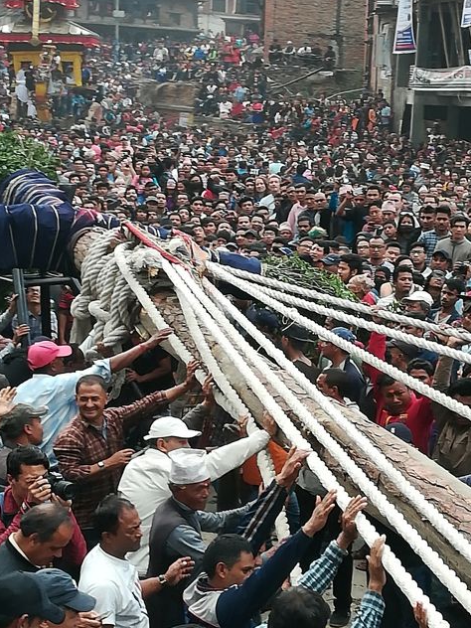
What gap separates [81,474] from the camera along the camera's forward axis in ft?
17.7

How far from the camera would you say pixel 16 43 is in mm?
31053

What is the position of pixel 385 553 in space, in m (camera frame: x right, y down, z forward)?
(0.45, 0.72, 3.40)

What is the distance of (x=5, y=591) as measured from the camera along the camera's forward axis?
3.40 m

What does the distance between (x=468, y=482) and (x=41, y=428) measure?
2.09 metres

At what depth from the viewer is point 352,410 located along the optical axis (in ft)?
17.4

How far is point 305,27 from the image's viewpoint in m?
44.2

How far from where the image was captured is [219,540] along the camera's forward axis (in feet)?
13.6

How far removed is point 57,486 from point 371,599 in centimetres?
220

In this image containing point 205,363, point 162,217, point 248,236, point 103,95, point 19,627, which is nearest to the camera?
point 19,627

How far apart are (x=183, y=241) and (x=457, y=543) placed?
3822mm

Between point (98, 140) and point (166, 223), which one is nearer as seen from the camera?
point (166, 223)

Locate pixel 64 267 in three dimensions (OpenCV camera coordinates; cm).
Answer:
(-129, -35, 856)

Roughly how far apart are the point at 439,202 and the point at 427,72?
52.9 ft

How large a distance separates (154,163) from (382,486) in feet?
50.3

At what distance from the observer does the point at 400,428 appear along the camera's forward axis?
598cm

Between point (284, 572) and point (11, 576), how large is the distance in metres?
0.97

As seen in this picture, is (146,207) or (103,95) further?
(103,95)

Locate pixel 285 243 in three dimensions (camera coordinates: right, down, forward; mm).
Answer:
(517, -722, 11662)

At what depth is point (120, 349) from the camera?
7143 millimetres

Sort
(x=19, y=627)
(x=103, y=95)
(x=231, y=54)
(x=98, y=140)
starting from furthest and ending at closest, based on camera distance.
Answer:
(x=231, y=54) > (x=103, y=95) > (x=98, y=140) > (x=19, y=627)

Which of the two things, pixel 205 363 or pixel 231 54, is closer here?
pixel 205 363

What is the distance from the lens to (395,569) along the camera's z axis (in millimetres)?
3263
